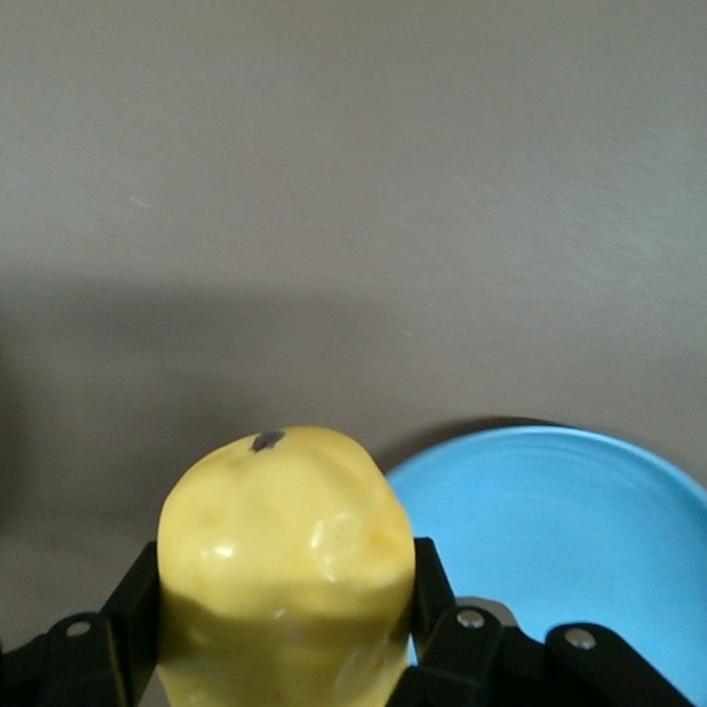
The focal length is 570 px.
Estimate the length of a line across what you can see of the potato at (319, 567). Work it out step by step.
Actual size ≈ 6.0 cm
Endpoints: (158, 567), (413, 567)
Size in the image = 413 - 158 = 255 px
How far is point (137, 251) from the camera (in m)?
0.28
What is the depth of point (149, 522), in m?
0.29
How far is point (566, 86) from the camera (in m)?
0.25
